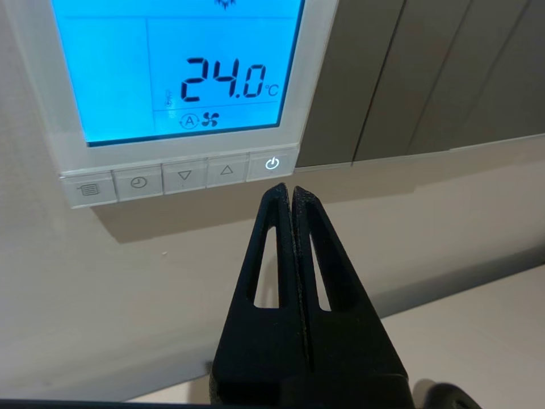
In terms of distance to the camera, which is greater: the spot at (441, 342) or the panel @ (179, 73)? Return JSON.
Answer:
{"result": "spot at (441, 342)"}
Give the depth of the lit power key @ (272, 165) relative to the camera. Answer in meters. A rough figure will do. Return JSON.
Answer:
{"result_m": 0.15}
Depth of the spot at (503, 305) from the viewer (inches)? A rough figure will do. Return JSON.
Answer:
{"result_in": 14}
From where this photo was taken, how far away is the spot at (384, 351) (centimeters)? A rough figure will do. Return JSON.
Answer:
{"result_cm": 7}
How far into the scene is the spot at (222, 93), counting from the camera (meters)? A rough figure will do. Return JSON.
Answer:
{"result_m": 0.12}
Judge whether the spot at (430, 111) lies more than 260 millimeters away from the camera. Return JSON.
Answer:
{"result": false}
